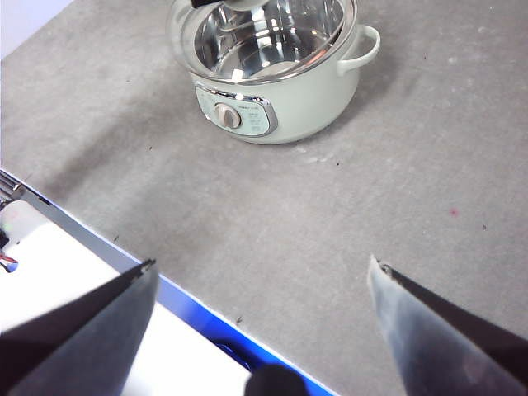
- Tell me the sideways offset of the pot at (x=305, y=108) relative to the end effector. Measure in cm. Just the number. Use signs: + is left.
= -5
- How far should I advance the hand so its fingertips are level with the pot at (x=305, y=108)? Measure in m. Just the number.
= 0.37
